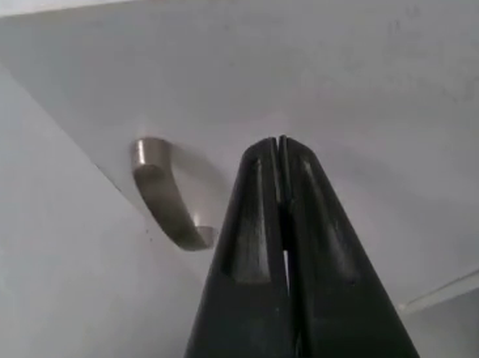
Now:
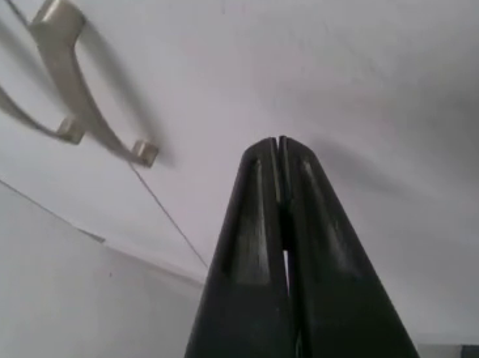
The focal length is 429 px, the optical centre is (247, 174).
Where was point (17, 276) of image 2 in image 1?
[70, 228]
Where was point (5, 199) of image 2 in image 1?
[63, 159]
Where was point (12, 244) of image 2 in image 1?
[66, 200]
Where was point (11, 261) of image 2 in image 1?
[64, 215]
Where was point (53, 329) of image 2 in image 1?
[98, 278]
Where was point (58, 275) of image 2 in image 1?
[106, 229]
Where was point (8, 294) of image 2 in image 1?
[60, 243]
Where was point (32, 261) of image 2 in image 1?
[83, 216]
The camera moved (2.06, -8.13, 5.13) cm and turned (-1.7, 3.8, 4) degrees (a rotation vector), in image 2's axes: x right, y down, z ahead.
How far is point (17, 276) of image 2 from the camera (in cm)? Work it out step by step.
In image 1: (70, 228)
Lens distortion: small
Corrected for the turn = (70, 228) rotated by (1.7, -3.8, -4) degrees = (40, 230)
Disparity in y = 230 - 276 = -46 px
Pixels from centre = 230 - 174 = 56 px
Depth = (focal length * move down - pixels from centre * move ahead) / disparity = (429 * (-8.13) - 56 * 5.13) / (-46) = (-3487.77 - 287.28) / (-46) = -3775.05 / (-46) = 82.1 cm
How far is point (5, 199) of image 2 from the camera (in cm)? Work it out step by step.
In image 1: (63, 159)
Lens distortion: small
Corrected for the turn = (63, 159) rotated by (1.7, -3.8, -4) degrees = (27, 160)
Disparity in y = 160 - 199 = -39 px
Pixels from centre = 160 - 174 = -14 px
Depth = (focal length * move down - pixels from centre * move ahead) / disparity = (429 * (-8.13) - (-14) * 5.13) / (-39) = (-3487.77 - (-71.82)) / (-39) = -3415.95 / (-39) = 87.6 cm
